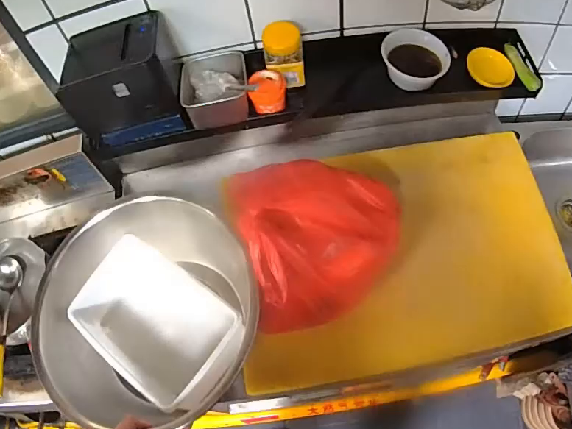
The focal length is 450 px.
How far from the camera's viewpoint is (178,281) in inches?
26.03

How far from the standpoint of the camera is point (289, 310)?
25.43 inches

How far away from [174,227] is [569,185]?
2.930 ft

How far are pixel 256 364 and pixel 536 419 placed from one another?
2.800ft

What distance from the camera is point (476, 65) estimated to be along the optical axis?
0.712m

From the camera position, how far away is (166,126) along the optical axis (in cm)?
70.5

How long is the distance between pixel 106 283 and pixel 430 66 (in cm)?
63.5

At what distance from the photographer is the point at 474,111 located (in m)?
0.852

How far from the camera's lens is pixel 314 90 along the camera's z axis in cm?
74.6

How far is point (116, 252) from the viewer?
0.661 m

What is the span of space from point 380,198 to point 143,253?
365mm

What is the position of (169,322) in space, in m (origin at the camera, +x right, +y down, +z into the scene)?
(-0.180, 0.166, 0.670)

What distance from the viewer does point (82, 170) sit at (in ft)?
2.630

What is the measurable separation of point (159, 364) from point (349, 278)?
0.319m

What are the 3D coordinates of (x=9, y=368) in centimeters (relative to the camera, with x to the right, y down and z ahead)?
(-54.1, 29.4, 73.1)

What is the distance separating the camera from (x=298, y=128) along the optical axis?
891 mm

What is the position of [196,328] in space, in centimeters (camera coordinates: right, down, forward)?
(-13.6, 17.3, 66.9)
